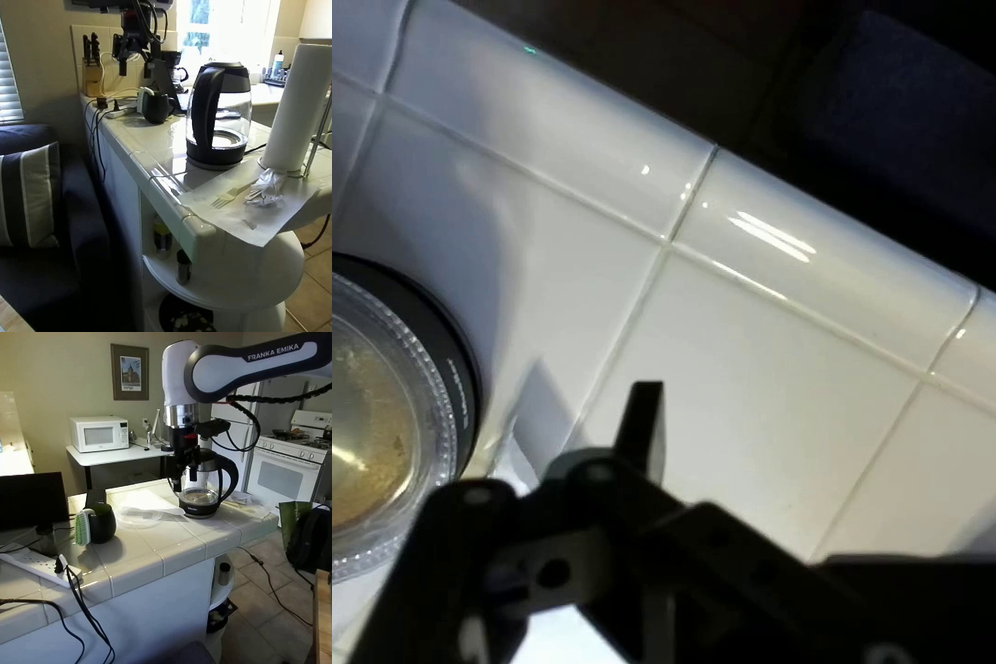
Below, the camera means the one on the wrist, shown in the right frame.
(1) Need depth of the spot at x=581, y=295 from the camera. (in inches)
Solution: I'd say 14.0 in.
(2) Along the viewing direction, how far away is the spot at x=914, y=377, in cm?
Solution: Close to 34.9 cm.
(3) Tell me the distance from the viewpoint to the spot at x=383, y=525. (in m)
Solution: 0.331 m, roughly.
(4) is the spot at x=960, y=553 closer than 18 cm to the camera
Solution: No
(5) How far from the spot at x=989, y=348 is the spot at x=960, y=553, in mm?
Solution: Around 122 mm, point to point.
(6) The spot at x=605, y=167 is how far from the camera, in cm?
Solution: The spot at x=605, y=167 sits about 33.7 cm away.
